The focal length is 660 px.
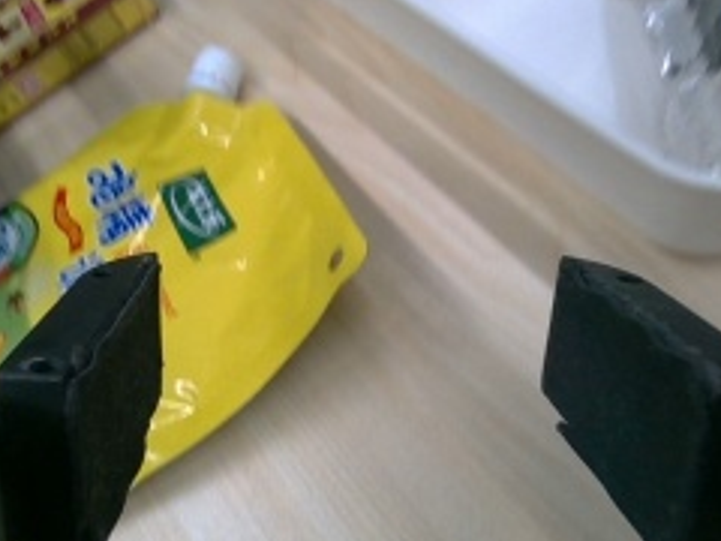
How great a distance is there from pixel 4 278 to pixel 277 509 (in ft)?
0.434

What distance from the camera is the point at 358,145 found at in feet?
0.782

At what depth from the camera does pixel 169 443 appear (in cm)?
18.7

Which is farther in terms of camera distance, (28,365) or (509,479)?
(509,479)

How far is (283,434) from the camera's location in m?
0.199

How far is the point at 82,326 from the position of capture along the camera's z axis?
0.075 metres

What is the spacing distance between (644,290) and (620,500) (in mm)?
27

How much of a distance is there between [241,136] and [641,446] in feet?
0.615

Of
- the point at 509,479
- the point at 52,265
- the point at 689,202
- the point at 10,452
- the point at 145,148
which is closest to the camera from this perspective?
the point at 10,452

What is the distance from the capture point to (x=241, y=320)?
0.658 ft

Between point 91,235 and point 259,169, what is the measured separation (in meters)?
0.066

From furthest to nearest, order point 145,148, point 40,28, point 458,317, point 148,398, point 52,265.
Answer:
point 40,28 > point 145,148 > point 52,265 > point 458,317 > point 148,398

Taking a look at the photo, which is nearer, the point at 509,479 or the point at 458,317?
the point at 509,479

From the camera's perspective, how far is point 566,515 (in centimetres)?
17.1

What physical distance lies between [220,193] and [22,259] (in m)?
0.081

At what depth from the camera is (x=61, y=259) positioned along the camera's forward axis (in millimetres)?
227

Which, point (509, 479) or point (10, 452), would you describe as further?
point (509, 479)

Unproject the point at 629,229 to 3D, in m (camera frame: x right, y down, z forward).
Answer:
(0.077, -0.012, 0.198)

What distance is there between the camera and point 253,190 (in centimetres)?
22.4

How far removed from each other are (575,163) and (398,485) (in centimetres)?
10.2

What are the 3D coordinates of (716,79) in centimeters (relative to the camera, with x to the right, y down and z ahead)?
(8.3, -4.5, 16.0)

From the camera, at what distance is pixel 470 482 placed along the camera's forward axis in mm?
180

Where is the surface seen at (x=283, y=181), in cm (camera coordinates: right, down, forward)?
(-2.6, -3.0, 22.0)
